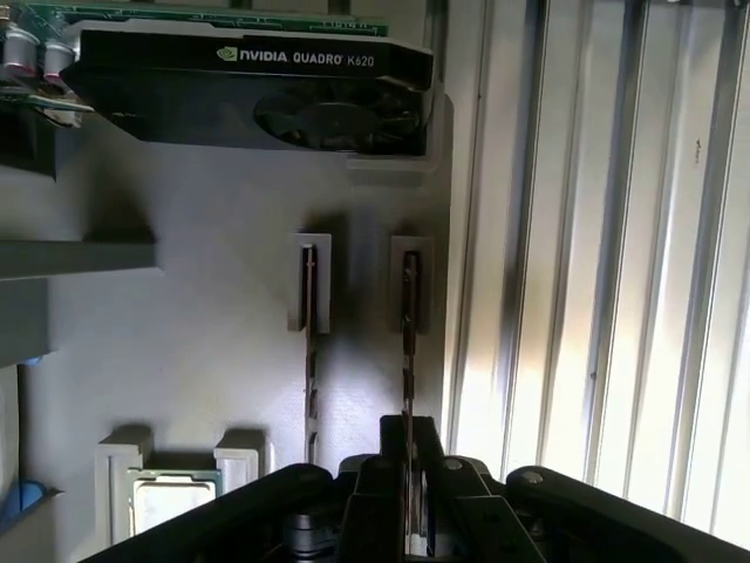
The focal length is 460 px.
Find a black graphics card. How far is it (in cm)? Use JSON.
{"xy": [253, 90], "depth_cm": 11.4}
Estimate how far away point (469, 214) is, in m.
0.187
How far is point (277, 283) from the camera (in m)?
0.184
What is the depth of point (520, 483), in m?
0.104
